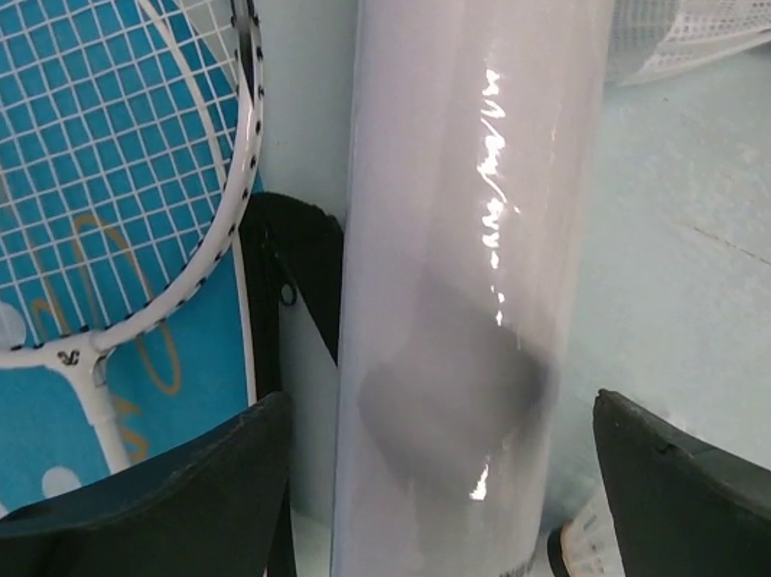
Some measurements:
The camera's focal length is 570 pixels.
Centering the tool tip on the white shuttlecock seen at [672, 29] calls for a sideways translation of 6 centimeters to the right.
The approach-axis offset between the TCP and the white shuttlecock seen at [672, 29] is 7 centimeters.
Ignoring sideways offset, the white tube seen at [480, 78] is ahead of the fingertips along the approach axis by 5 centimeters.
The left/right gap between the gripper fingers and the white racket measures 10 centimeters to the left.
